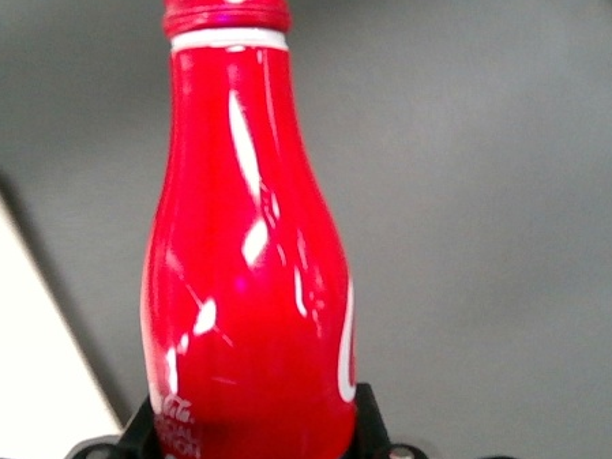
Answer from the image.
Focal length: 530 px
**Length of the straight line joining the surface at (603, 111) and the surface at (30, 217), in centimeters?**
About 41.2 cm

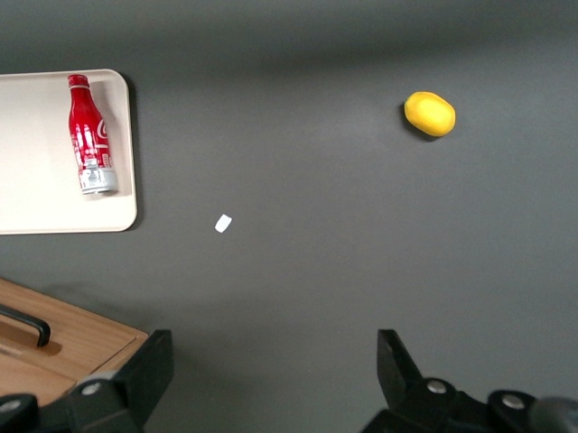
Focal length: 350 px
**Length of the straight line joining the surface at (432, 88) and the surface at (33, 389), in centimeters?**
About 68.8 cm

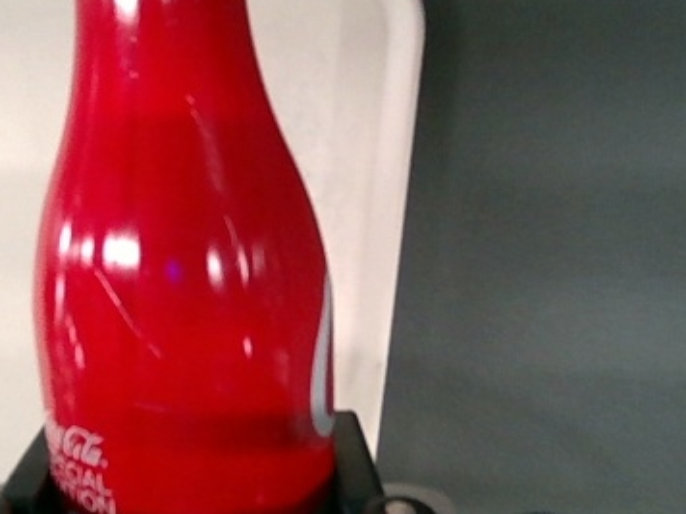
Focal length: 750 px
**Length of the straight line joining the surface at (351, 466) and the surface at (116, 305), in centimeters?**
About 4.9 cm

